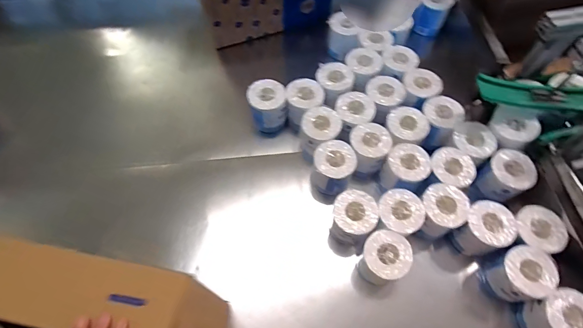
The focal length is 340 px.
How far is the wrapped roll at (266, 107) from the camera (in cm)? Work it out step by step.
Opposite edges: (267, 78), (267, 135)
Physical size ~ 15.3 cm
Size in pixels = 135 - 78 = 57 px
Distance = focal length * physical size / size in pixels = 340 * 15.3 / 57 = 91.3 cm
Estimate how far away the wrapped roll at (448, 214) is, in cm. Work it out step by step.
Opposite edges: (437, 183), (437, 238)
Physical size ~ 12.4 cm
Size in pixels = 238 - 183 = 55 px
Distance = focal length * physical size / size in pixels = 340 * 12.4 / 55 = 76.7 cm
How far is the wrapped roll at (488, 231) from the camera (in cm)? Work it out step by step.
Opposite edges: (450, 236), (517, 236)
Physical size ~ 14.9 cm
Size in pixels = 517 - 450 = 67 px
Distance = focal length * physical size / size in pixels = 340 * 14.9 / 67 = 75.6 cm
